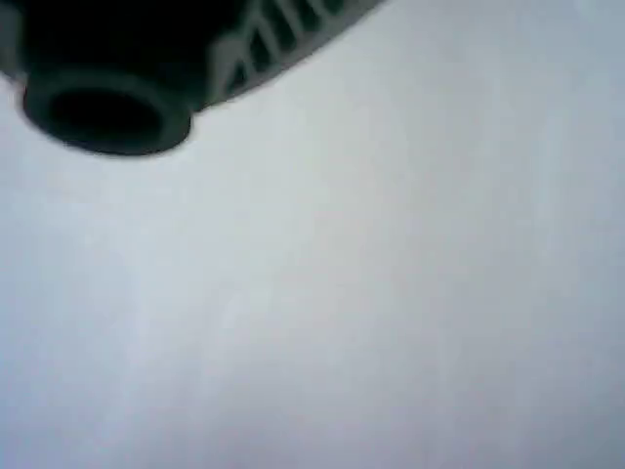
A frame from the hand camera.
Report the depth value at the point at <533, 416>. 24.6 cm, roughly.
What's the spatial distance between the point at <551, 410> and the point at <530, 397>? Somewhere around 1.5 cm.
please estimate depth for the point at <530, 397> 24.3 cm, roughly.
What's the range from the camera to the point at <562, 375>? The depth is 23.9 cm.
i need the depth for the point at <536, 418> About 24.6 cm from the camera.
